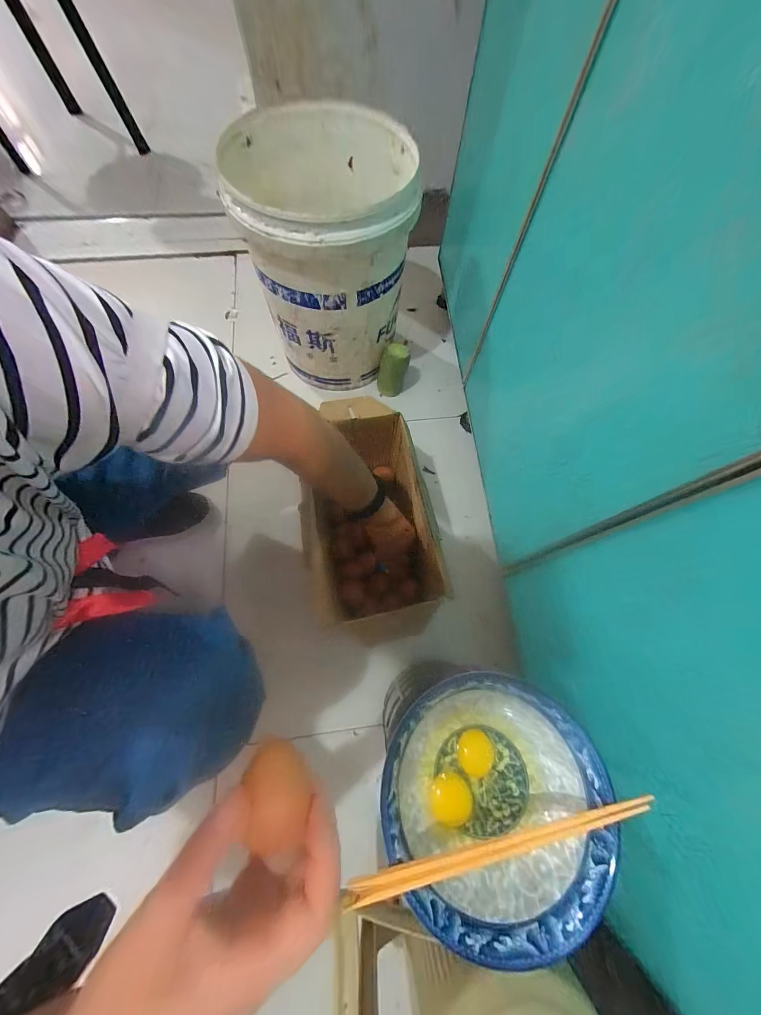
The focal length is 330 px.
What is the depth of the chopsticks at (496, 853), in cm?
24.6
